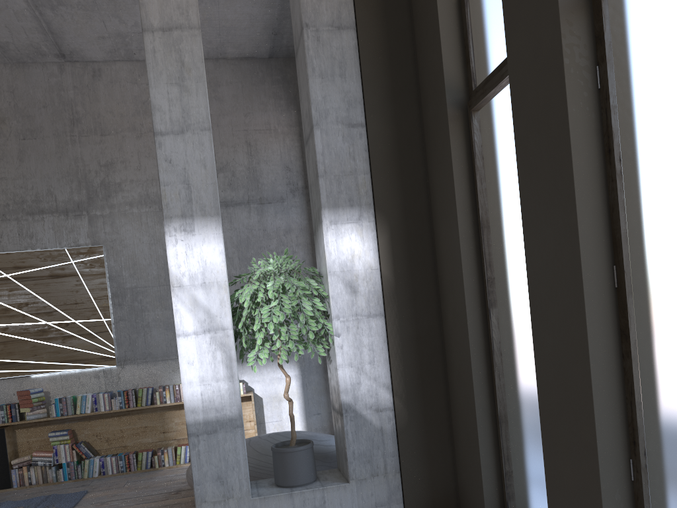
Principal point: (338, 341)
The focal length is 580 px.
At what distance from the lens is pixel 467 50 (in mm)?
3956

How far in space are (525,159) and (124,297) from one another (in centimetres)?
568

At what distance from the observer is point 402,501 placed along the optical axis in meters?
4.48

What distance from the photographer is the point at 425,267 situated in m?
4.48

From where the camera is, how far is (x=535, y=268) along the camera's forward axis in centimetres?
306

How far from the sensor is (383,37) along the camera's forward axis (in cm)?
440

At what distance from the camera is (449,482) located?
455 centimetres

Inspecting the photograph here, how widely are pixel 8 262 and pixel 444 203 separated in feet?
18.2

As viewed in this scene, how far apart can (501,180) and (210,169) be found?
204 cm

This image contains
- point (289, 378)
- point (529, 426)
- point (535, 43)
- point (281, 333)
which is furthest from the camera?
point (289, 378)

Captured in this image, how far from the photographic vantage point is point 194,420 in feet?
13.8

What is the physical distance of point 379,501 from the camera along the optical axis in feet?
14.6

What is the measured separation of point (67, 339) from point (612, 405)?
6.46m

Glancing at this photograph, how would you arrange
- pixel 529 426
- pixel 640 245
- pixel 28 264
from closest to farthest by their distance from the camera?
1. pixel 640 245
2. pixel 529 426
3. pixel 28 264

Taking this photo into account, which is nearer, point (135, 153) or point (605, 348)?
point (605, 348)

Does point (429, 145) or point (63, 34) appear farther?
point (63, 34)

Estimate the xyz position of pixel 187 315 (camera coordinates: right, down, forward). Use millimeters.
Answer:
(-1088, -189, 4176)

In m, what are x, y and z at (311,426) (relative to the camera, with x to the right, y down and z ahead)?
(-0.37, 1.14, 7.79)

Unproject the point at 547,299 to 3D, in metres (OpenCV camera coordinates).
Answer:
(1.07, -0.22, 2.98)

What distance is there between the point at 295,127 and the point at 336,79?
11.5ft

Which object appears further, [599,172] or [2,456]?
[2,456]

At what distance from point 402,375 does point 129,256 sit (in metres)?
4.46

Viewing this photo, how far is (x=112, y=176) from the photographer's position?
728 cm
